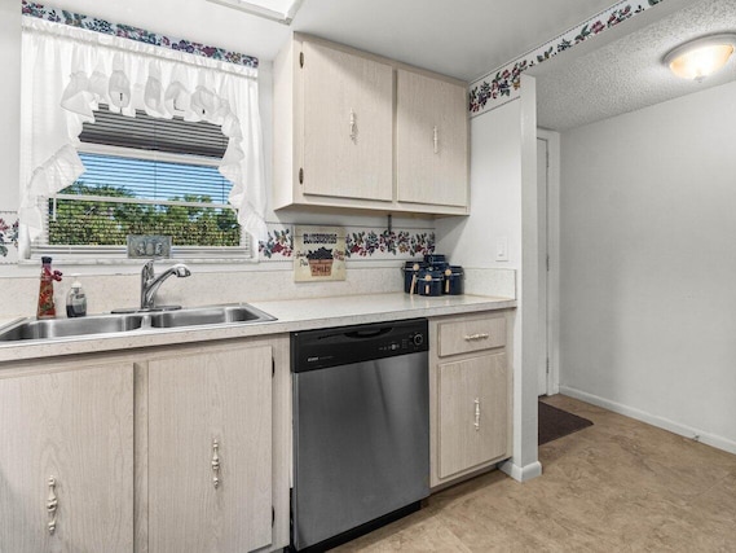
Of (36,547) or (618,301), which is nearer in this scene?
(36,547)

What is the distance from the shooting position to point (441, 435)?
5.99 feet

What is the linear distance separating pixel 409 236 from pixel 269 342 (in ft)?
4.57

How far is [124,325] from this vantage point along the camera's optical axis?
1.63 m

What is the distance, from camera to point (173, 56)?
188 centimetres

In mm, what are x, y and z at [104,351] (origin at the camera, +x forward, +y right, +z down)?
(1181, -798, 227)

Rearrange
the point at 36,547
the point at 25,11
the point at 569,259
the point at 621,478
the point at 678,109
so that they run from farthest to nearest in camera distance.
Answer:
1. the point at 569,259
2. the point at 678,109
3. the point at 621,478
4. the point at 25,11
5. the point at 36,547

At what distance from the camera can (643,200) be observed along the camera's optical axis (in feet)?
8.98

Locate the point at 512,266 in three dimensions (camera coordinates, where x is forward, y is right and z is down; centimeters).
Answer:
(208, 78, -6)

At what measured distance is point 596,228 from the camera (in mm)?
3035

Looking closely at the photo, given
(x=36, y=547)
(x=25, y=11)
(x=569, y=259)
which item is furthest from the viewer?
(x=569, y=259)

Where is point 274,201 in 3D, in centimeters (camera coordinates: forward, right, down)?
(208, -50, -40)

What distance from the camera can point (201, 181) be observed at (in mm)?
2017

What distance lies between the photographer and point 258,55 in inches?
79.7

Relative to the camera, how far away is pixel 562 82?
234 centimetres

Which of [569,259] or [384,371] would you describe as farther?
[569,259]

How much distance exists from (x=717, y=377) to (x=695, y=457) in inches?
20.6

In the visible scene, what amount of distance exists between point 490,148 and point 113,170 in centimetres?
195

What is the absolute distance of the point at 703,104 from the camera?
243 centimetres

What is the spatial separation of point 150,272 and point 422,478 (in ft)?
4.98

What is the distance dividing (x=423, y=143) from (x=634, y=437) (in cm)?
233

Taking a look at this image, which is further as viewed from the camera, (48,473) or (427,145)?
(427,145)

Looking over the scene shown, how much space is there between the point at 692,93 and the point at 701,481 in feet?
7.58
